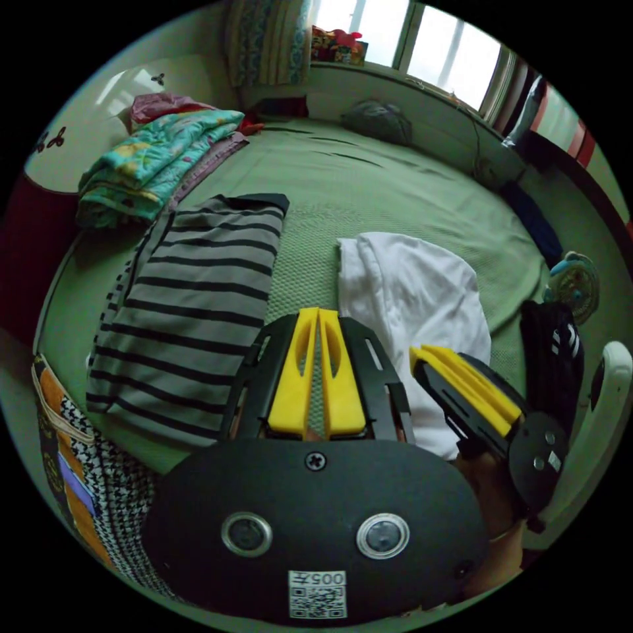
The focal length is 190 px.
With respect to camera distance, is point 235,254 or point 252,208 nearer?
point 235,254

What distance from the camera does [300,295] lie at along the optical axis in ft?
0.908

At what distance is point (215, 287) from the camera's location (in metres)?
0.224

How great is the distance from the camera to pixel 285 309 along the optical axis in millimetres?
267

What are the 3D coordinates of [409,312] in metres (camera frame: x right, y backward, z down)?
(0.144, -0.280, -0.014)

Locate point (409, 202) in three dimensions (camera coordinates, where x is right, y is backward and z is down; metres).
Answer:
(0.265, -0.444, -0.351)

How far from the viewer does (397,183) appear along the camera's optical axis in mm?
493

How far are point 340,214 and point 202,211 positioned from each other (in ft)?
0.917

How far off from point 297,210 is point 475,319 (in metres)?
0.442

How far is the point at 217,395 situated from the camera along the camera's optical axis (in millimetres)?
200

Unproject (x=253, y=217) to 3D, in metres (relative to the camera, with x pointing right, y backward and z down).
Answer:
(-0.115, -0.279, -0.179)

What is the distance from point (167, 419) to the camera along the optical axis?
0.590 ft

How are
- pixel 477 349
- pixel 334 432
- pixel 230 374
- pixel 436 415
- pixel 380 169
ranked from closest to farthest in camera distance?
pixel 334 432 < pixel 230 374 < pixel 436 415 < pixel 477 349 < pixel 380 169

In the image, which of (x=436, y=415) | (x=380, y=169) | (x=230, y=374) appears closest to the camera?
(x=230, y=374)

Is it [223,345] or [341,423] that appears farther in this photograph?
[223,345]

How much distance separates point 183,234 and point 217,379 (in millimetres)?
253

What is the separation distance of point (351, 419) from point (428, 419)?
261 mm

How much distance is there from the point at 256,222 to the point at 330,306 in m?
0.186

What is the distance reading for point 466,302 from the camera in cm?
30.0

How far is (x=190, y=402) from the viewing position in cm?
19.0

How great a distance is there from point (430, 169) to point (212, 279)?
112.9 centimetres

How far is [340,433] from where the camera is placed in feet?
0.203

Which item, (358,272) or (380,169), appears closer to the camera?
(358,272)
